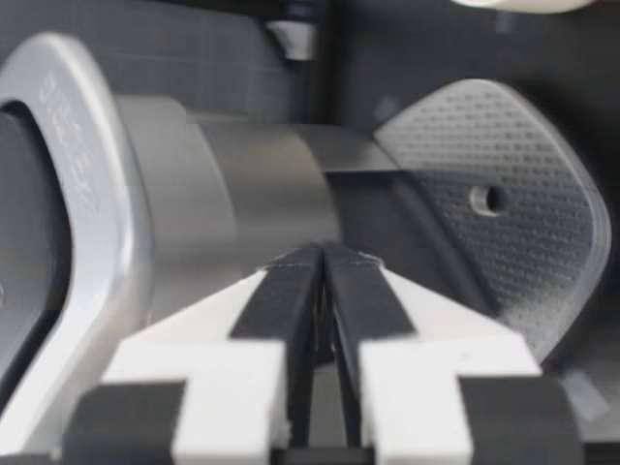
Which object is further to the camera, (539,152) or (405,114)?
(405,114)

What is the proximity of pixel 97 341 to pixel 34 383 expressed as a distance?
0.072 ft

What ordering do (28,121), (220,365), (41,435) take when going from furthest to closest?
(28,121)
(41,435)
(220,365)

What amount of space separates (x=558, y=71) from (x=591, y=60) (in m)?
0.020

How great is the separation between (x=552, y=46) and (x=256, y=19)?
21.8cm

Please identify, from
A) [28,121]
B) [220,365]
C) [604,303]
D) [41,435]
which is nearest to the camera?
[220,365]

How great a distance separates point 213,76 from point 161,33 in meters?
0.050

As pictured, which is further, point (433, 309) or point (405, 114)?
point (405, 114)

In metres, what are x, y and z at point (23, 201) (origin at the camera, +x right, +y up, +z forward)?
(-0.089, 0.008, 0.179)

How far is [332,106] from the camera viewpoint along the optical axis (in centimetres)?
50.6

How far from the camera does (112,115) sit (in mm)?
163

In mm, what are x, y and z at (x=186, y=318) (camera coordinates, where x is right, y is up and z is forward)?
(-18, -11, 77)

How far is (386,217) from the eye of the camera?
387 mm

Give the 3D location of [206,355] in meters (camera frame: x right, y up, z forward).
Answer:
(-0.013, -0.013, 0.065)

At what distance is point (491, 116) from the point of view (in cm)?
35.4

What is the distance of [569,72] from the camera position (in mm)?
353

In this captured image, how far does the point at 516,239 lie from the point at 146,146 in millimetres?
241

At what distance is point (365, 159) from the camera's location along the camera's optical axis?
1.329ft

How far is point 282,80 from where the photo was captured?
0.498m

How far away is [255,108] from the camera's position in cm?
48.8

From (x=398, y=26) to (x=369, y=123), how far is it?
75 millimetres

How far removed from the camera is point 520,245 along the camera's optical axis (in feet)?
1.155

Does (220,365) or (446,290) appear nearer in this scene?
(220,365)
